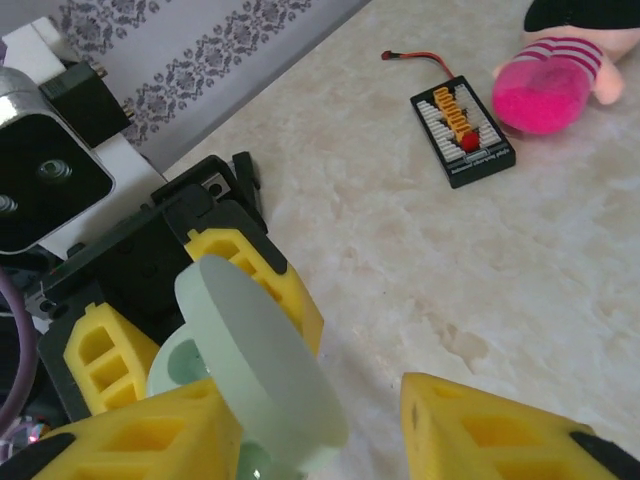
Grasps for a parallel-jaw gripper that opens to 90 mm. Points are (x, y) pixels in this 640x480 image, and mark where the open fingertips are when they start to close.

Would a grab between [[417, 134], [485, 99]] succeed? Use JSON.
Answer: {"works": true}

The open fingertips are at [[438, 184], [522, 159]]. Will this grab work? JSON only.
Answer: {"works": false, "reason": "off_balance"}

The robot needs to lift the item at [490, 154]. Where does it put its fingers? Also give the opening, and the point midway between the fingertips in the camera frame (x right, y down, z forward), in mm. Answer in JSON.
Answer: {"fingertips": [[420, 146], [498, 114]], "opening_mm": 88, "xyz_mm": [155, -128, 440]}

